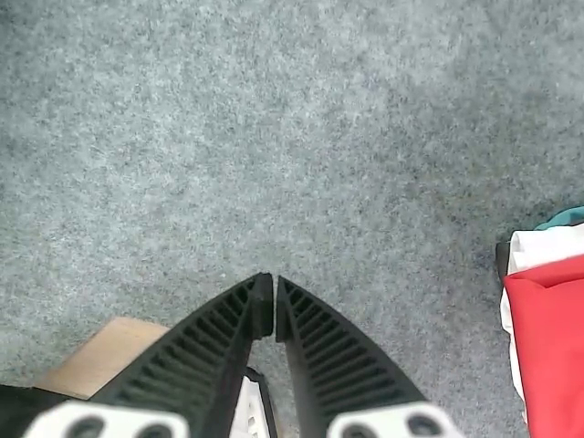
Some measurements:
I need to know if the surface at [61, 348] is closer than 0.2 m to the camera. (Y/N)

N.

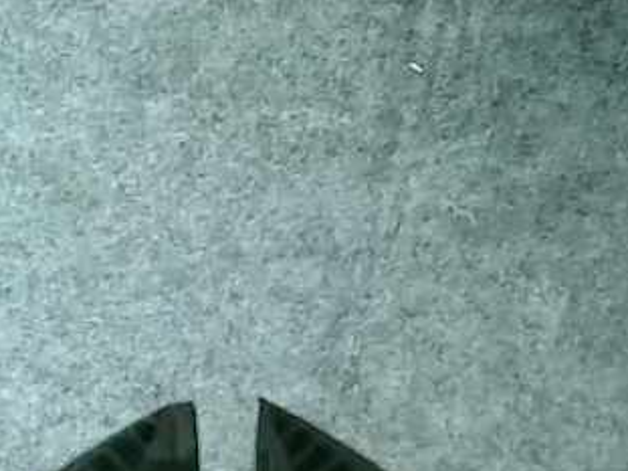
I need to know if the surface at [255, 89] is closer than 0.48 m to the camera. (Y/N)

Y.

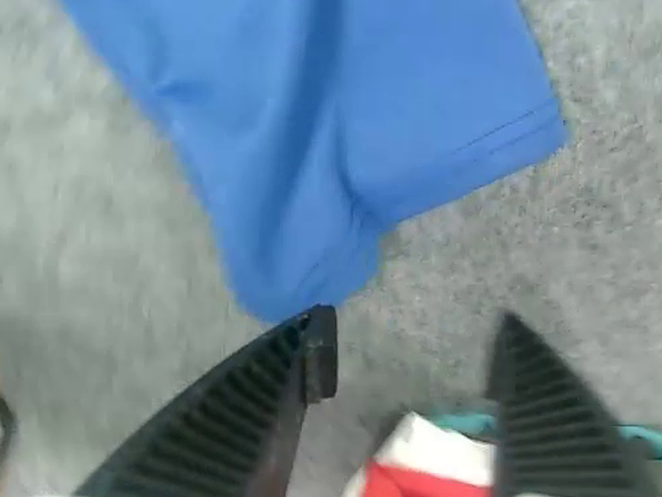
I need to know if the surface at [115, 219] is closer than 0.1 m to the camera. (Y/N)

N.

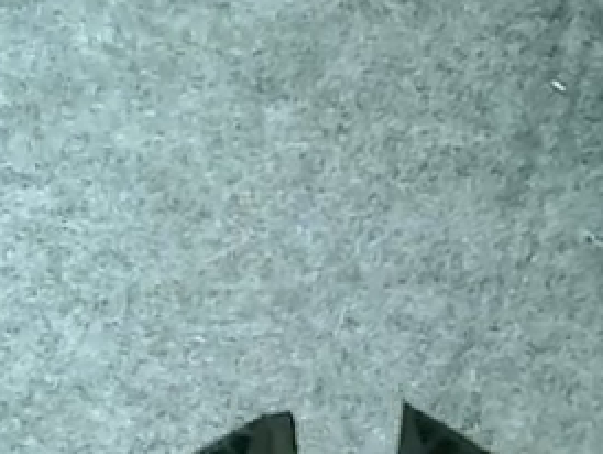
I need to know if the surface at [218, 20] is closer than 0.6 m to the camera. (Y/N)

Y.

